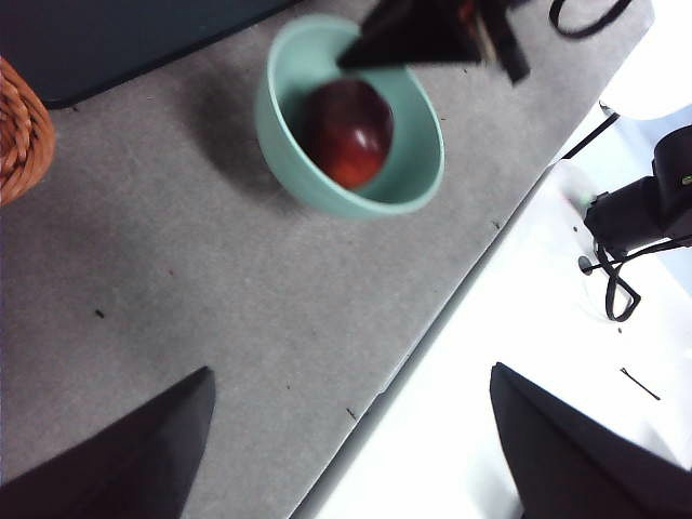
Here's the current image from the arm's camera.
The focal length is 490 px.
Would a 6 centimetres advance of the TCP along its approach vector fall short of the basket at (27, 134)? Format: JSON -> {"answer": true}
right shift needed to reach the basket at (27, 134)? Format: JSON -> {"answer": false}
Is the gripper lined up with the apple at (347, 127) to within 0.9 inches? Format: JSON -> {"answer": false}
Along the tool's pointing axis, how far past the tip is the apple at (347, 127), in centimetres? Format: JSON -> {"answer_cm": 18.7}
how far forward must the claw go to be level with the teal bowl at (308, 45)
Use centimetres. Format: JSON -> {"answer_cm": 21.2}
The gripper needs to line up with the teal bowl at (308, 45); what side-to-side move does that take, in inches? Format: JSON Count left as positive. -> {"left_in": 1.1}
